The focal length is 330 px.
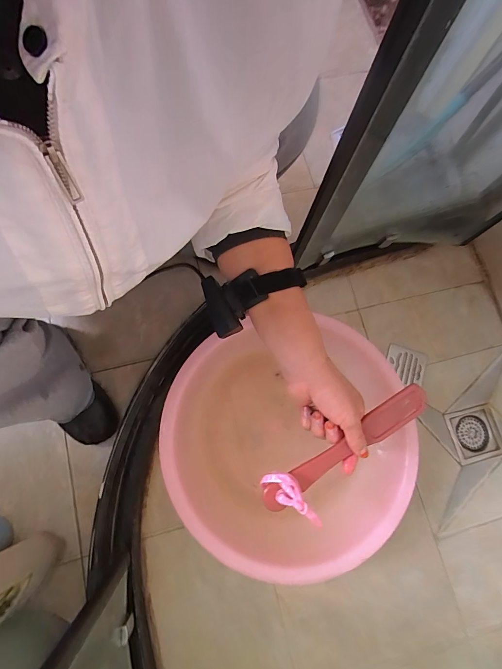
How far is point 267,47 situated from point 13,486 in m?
0.700

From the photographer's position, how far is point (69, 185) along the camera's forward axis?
0.162 metres

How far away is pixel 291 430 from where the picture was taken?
0.600 metres

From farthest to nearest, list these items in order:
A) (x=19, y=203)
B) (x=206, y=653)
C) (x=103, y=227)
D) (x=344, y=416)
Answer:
(x=206, y=653) → (x=344, y=416) → (x=103, y=227) → (x=19, y=203)

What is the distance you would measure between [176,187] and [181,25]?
0.301ft

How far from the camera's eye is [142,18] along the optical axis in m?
0.160

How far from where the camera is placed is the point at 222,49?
0.175 meters

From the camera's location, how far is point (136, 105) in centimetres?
18.7

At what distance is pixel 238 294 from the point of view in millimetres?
360

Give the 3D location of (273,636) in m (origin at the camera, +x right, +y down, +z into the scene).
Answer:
(0.036, 0.491, 0.531)

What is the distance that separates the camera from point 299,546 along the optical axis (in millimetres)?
511

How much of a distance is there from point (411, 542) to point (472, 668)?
0.194 m

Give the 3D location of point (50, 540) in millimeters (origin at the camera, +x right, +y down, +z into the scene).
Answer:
(-330, 338, 536)

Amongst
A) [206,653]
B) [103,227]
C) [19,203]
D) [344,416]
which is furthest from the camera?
[206,653]

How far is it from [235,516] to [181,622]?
0.189 metres

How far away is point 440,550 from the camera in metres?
0.570

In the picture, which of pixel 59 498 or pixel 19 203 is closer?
pixel 19 203

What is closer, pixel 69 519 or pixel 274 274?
pixel 274 274

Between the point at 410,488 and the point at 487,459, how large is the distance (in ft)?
0.791

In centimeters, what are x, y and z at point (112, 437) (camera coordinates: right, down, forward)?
(-24.6, 18.3, 58.0)

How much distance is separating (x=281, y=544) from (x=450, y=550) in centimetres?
30.5

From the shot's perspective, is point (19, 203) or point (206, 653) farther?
point (206, 653)

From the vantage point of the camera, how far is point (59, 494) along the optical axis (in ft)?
1.839
